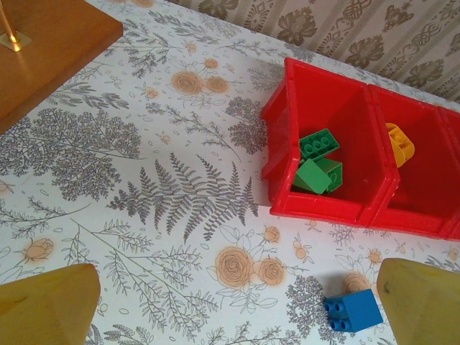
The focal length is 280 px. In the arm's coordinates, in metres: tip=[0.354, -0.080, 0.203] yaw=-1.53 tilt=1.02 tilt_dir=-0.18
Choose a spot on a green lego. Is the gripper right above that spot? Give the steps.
Green lego: at (310, 179)
Where the gripper would land: (167, 312)
Gap right in the image ≈ 0.142 m
Gap up in the image ≈ 0.136 m
Image right, in the arm's axes = (cos(yaw), sin(yaw)) = (cos(-1.53), sin(-1.53)) = (0.041, -0.999)
Image up, in the arm's axes = (-sin(yaw), cos(yaw)) = (0.999, 0.041)
Move = gap right * image right + gap up * image up = 0.142 * (0.041, -0.999) + 0.136 * (0.999, 0.041) = (0.142, -0.136) m
Goal = tip + move = (0.354, -0.080) + (0.142, -0.136) = (0.496, -0.216) m
Distance to move = sqrt(0.142^2 + (-0.136)^2) = 0.197 m
Lined up (within 0.02 m)? 0.197 >= 0.02, so no
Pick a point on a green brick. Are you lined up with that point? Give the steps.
Green brick: at (333, 168)
Where the gripper would land: (167, 312)
Gap right in the image ≈ 0.176 m
Gap up in the image ≈ 0.156 m
Image right, in the arm's axes = (cos(yaw), sin(yaw)) = (cos(-1.53), sin(-1.53)) = (0.041, -0.999)
Image up, in the arm's axes = (-sin(yaw), cos(yaw)) = (0.999, 0.041)
Move = gap right * image right + gap up * image up = 0.176 * (0.041, -0.999) + 0.156 * (0.999, 0.041) = (0.163, -0.169) m
Goal = tip + move = (0.354, -0.080) + (0.163, -0.169) = (0.517, -0.249) m
Distance to move = sqrt(0.163^2 + (-0.169)^2) = 0.235 m
Lined up (within 0.02 m)? 0.235 >= 0.02, so no
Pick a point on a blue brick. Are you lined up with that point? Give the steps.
Blue brick: at (353, 312)
Where the gripper would land: (167, 312)
Gap right in the image ≈ 0.173 m
Gap up in the image ≈ 0.000 m
Image right, in the arm's axes = (cos(yaw), sin(yaw)) = (cos(-1.53), sin(-1.53)) = (0.041, -0.999)
Image up, in the arm's axes = (-sin(yaw), cos(yaw)) = (0.999, 0.041)
Move = gap right * image right + gap up * image up = 0.173 * (0.041, -0.999) + 0.000 * (0.999, 0.041) = (0.007, -0.173) m
Goal = tip + move = (0.354, -0.080) + (0.007, -0.173) = (0.361, -0.253) m
Distance to move = sqrt(0.007^2 + (-0.173)^2) = 0.173 m
Lined up (within 0.02 m)? 0.173 >= 0.02, so no
